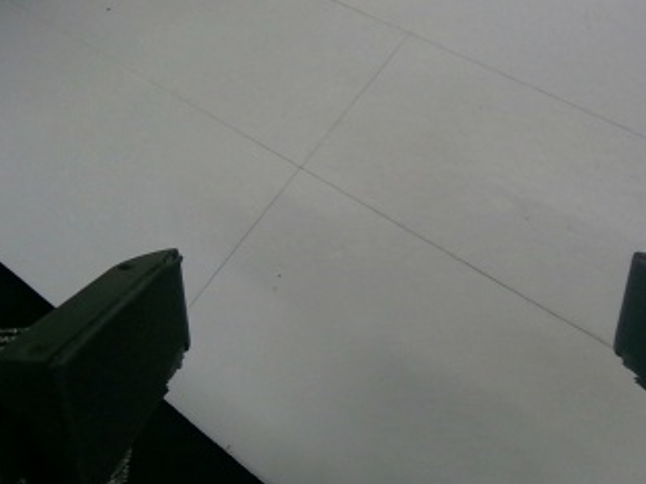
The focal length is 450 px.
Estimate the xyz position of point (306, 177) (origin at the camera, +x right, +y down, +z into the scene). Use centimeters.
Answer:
(-0.7, -2.9, 20.2)

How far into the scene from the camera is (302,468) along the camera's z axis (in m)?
0.160

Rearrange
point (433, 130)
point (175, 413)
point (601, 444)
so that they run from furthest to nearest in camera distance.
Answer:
point (433, 130), point (175, 413), point (601, 444)

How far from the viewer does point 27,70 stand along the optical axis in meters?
0.250

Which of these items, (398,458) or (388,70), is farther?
(388,70)

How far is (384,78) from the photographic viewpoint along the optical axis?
0.215 meters

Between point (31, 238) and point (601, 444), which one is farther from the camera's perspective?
point (31, 238)

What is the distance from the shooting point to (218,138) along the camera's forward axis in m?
0.216

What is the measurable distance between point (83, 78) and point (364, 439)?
0.226 m

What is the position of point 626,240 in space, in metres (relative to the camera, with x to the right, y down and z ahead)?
(0.122, 0.000, 0.170)

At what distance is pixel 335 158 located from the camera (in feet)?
0.666

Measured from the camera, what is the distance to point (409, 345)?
0.169 meters

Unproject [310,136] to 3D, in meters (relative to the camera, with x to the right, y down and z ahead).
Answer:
(-0.005, -0.049, 0.209)

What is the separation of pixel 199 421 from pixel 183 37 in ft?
0.633

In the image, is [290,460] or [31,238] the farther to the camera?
[31,238]

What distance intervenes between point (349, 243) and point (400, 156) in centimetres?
4.7

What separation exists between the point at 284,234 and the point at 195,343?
5.6cm

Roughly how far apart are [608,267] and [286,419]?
0.138 m

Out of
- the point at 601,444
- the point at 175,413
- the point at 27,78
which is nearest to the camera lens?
the point at 601,444

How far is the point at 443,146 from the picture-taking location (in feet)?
0.647

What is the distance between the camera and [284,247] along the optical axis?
0.191 metres

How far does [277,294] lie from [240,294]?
0.015m

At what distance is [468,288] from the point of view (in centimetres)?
17.3
